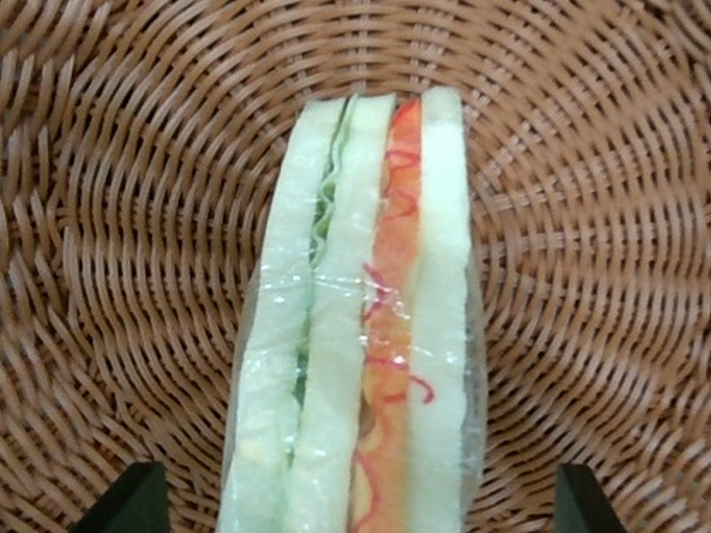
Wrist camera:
distance camera the sandwich seen at [360, 391] The sandwich seen at [360, 391] sits 14.0 centimetres from the camera.
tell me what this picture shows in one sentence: it's a view from above of a clear-wrapped sandwich with green and orange fillings on brown wickerwork, with two dark gripper tips at the bottom corners.
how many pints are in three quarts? there are 6 pints in three quarts.
Work out how far point [655, 165] is from point [50, 228]. The Euclidean distance from point [655, 165] to point [50, 228] measures 19.3 centimetres.
What is the direct line distance between point [113, 79] and the sandwich seen at [360, 391]? Between point [113, 79] and the sandwich seen at [360, 391], the distance is 13.5 centimetres.
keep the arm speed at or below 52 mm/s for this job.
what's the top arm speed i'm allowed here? the arm can go up to 52 mm/s.
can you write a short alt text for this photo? a sandwich in clear wrap lying on a brown woven wicker surface.
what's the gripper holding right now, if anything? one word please nothing
